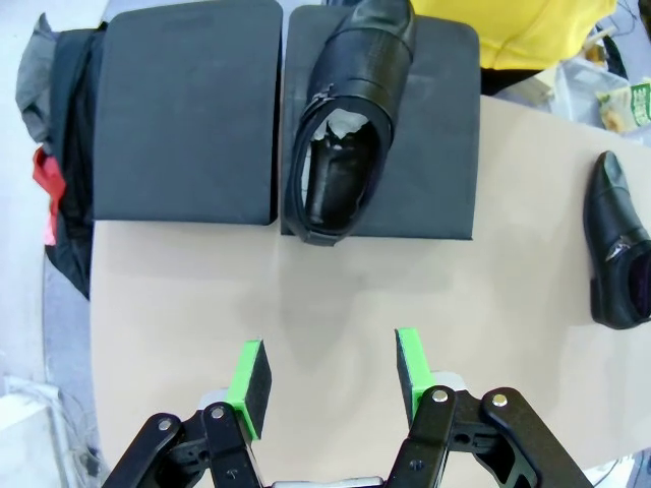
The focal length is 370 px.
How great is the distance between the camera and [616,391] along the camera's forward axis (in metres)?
0.47

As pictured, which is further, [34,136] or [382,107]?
[34,136]

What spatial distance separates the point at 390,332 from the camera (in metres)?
0.45

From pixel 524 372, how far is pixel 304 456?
12.85 inches

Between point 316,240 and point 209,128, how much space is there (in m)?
0.17

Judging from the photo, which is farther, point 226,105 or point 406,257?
point 406,257

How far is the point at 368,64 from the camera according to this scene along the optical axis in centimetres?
29.3

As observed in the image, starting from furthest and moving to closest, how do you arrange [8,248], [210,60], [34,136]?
1. [8,248]
2. [34,136]
3. [210,60]

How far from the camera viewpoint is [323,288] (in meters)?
0.45

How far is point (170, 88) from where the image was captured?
34.9 centimetres

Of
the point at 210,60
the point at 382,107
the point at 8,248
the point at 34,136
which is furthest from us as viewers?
the point at 8,248

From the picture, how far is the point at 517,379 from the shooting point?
1.498 feet

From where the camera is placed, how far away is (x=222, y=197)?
0.38 m

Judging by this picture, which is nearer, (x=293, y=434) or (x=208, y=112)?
(x=208, y=112)

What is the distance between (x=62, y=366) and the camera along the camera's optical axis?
49.75 inches

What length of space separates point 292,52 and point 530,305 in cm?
44.1

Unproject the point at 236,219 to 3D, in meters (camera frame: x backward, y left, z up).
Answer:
(-0.381, 0.098, 0.033)

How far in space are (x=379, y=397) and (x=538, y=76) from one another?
1412 millimetres

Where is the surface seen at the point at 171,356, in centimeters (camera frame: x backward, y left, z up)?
(-43.1, 20.2, -13.6)

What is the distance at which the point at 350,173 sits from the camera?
1.121 feet

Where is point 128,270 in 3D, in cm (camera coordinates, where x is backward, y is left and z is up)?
(-43.2, 26.0, -2.7)

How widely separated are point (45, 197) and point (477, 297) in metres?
1.70

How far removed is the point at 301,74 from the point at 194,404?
415 mm
